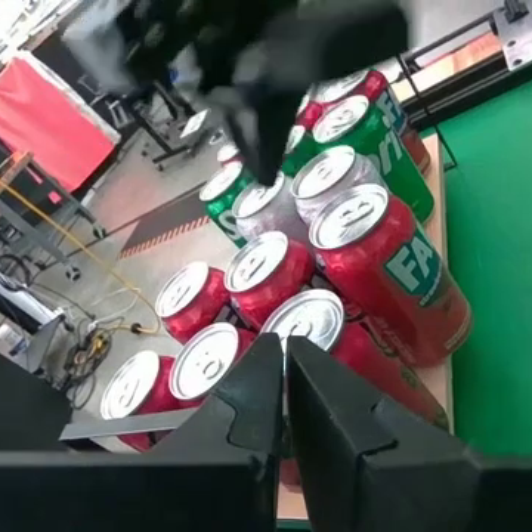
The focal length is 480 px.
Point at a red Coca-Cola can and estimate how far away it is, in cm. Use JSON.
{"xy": [210, 353], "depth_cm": 29.2}
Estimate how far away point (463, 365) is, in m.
0.367
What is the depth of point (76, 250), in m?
4.482
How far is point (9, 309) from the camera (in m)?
3.255
